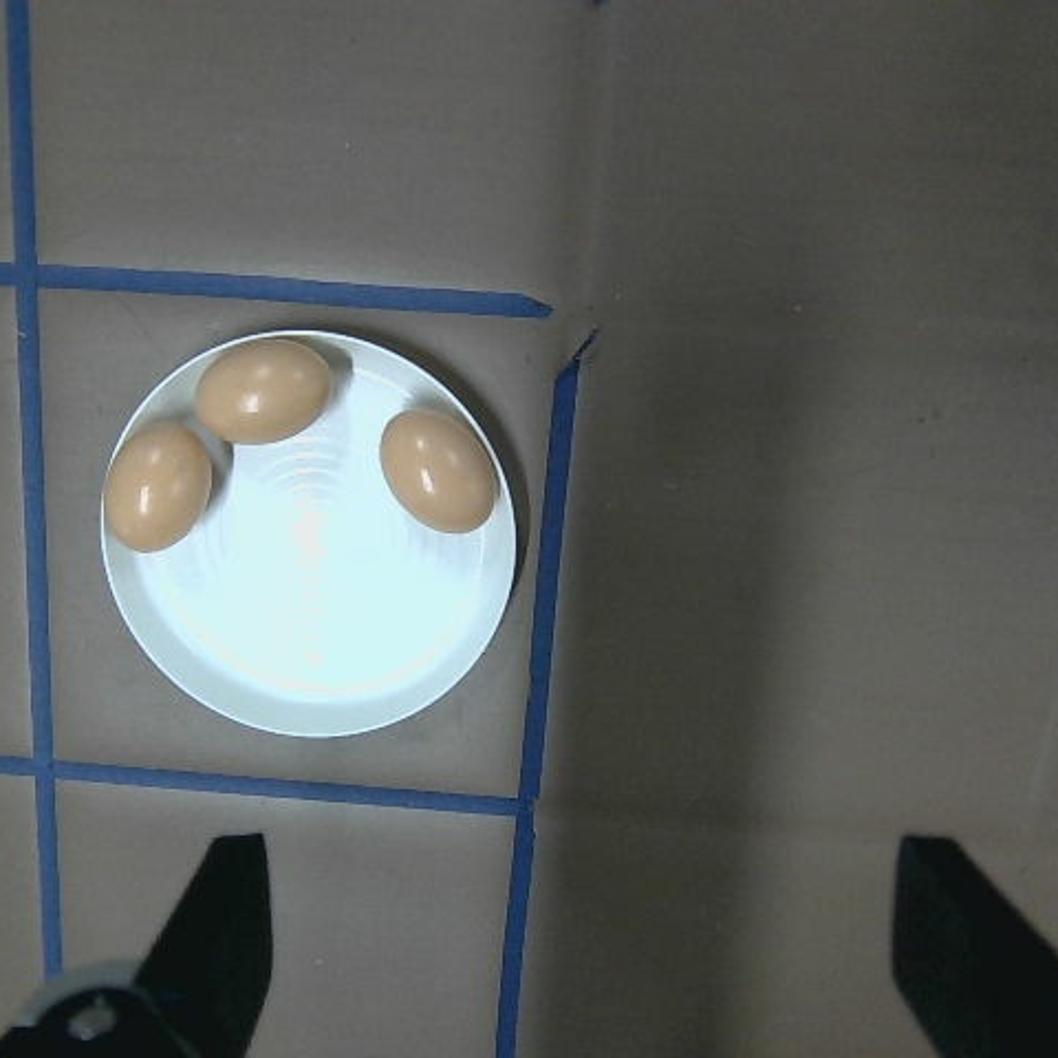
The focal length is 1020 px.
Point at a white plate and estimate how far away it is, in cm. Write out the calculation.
Pixel: (309, 611)
Endpoints: (308, 331), (308, 735)
Size in the image = 735 - 331 = 404 px
Real size: about 18.3 cm
Distance = focal length * real size / size in the image = 1020 * 18.3 / 404 = 46.2 cm
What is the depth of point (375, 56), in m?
0.414
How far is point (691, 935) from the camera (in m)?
0.499
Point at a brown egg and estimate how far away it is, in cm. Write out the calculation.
Pixel: (261, 395)
Endpoints: (197, 390), (329, 390)
Size in the image = 329 - 197 = 132 px
Real size: about 5.4 cm
Distance = focal length * real size / size in the image = 1020 * 5.4 / 132 = 41.7 cm
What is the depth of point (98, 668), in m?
0.485
